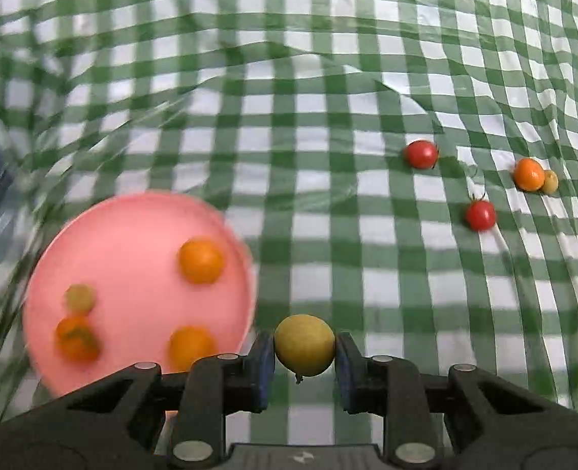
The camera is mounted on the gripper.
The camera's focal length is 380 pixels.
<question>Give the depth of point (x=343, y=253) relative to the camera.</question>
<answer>0.325 m</answer>
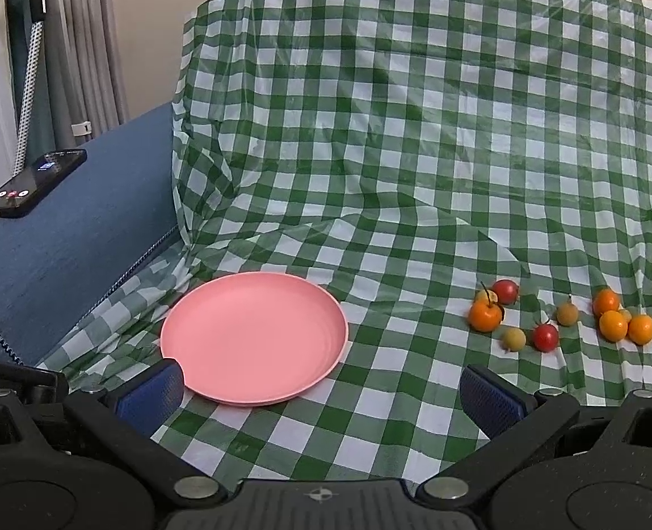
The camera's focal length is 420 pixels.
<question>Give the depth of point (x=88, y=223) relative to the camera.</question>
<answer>0.429 m</answer>
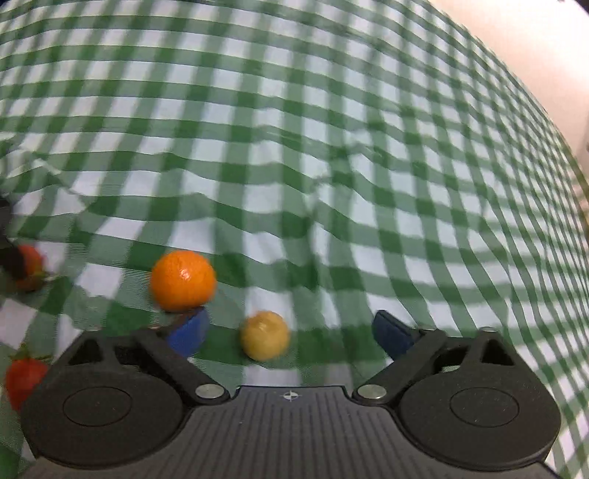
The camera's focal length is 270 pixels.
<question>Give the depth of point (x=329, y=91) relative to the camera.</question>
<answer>0.331 m</answer>
